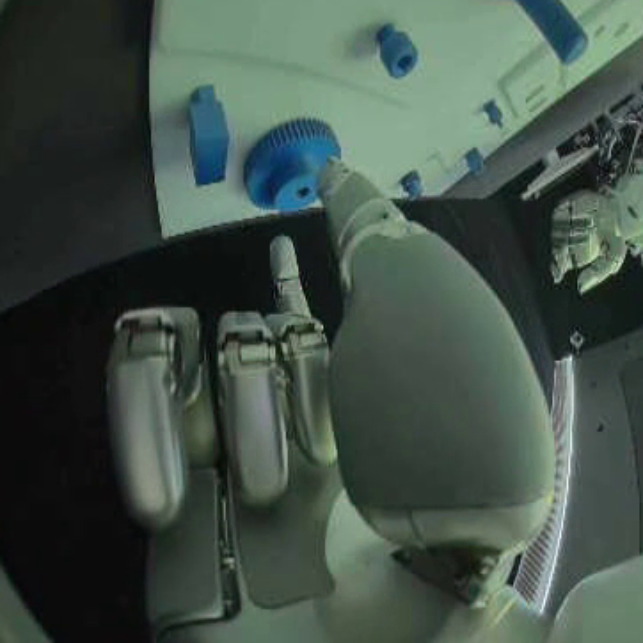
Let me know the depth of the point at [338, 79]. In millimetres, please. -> 88 millimetres.
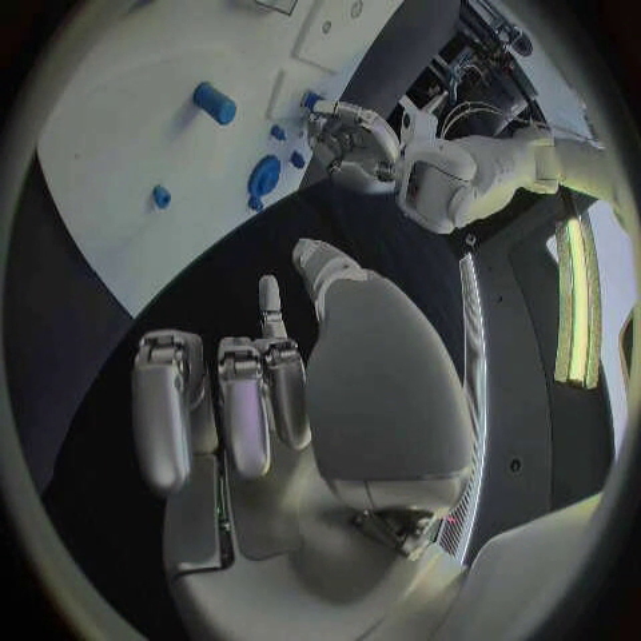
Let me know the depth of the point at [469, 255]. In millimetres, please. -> 2018 millimetres.
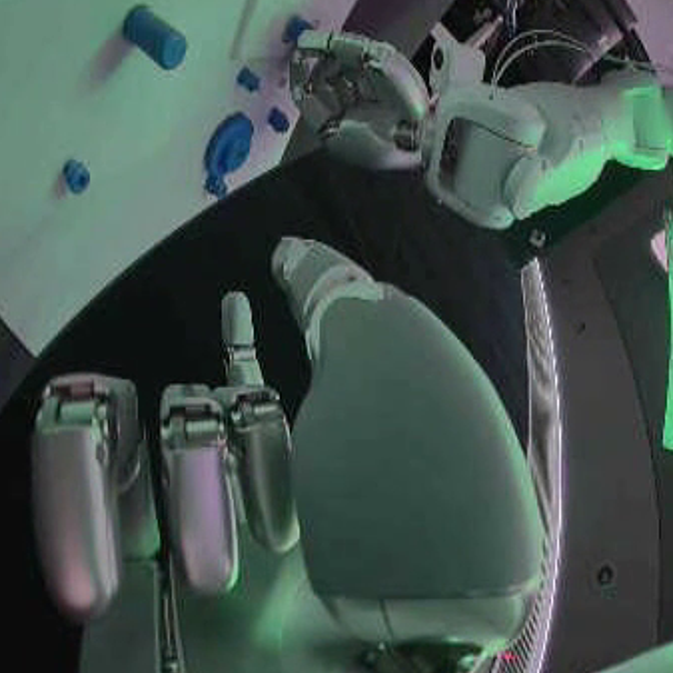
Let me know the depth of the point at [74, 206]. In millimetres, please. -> 121 millimetres.
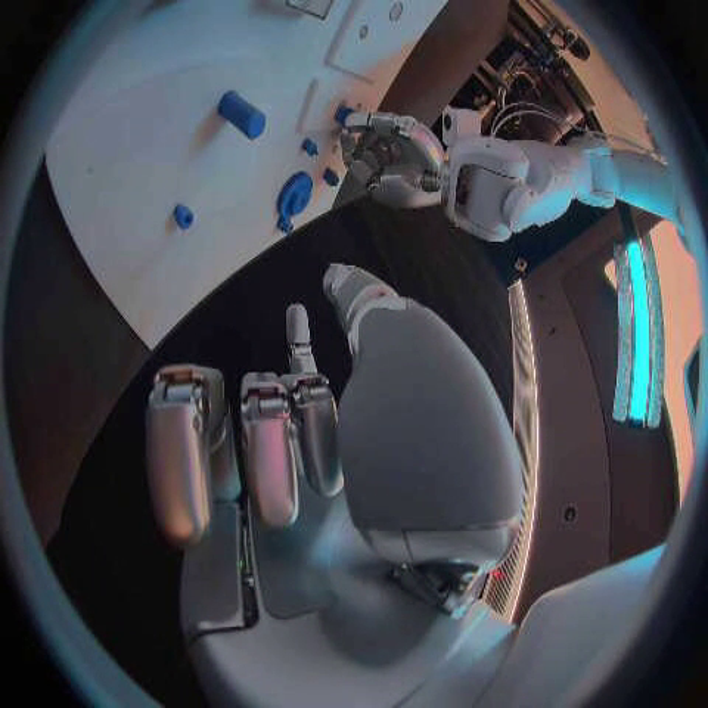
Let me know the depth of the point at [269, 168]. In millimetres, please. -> 176 millimetres.
